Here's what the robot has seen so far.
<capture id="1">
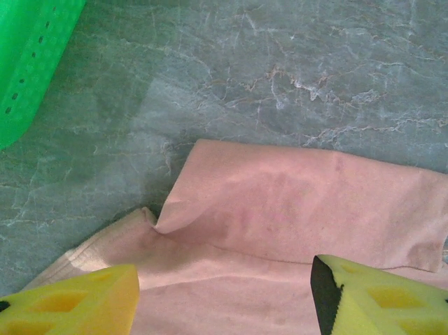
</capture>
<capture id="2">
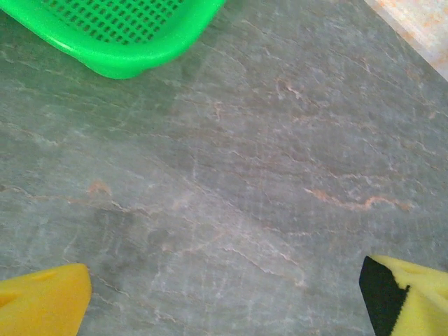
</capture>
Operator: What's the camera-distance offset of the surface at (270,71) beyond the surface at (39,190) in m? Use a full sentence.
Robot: How much farther the surface at (270,71) is than the surface at (39,190) from the camera: 0.103m.
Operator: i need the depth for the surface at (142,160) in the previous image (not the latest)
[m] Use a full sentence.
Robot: The depth at the surface at (142,160) in the previous image (not the latest) is 0.180m.
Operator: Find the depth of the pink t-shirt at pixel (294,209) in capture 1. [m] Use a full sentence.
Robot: The depth of the pink t-shirt at pixel (294,209) in capture 1 is 0.195m.
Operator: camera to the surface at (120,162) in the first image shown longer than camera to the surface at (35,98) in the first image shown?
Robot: yes
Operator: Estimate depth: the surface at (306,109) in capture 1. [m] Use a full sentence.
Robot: The depth of the surface at (306,109) in capture 1 is 0.190m.
